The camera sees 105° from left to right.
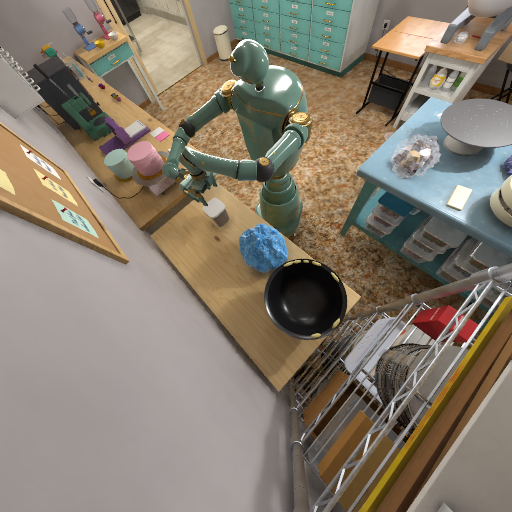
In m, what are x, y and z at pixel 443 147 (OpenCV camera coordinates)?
(1.100, -0.637, 1.144)

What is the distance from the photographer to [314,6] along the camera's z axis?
8.090ft

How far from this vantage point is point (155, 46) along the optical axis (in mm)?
4250

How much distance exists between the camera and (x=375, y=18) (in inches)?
101.58

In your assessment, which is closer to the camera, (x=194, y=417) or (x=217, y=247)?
(x=194, y=417)

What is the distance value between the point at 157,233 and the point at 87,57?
2.93m

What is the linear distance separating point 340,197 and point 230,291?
1723 mm

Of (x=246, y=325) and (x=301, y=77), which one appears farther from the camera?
(x=301, y=77)

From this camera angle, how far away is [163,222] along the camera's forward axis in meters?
1.36

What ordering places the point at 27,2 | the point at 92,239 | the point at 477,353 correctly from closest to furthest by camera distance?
the point at 477,353
the point at 92,239
the point at 27,2

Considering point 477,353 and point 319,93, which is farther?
point 319,93

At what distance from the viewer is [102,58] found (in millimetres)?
2442

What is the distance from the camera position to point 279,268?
859 millimetres

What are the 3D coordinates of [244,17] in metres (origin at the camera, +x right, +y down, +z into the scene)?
(-0.190, -3.941, 3.221)

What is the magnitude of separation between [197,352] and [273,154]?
747mm

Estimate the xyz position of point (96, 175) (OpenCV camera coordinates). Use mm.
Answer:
(-1216, -614, 1487)

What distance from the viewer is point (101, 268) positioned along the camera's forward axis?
465 mm

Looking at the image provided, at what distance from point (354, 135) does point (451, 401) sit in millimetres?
2875

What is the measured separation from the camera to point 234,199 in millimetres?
1221

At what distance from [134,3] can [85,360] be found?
8364 mm

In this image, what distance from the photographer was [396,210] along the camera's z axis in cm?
128.5

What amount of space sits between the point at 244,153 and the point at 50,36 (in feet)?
8.69

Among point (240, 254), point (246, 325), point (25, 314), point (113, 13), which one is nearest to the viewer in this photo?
point (25, 314)
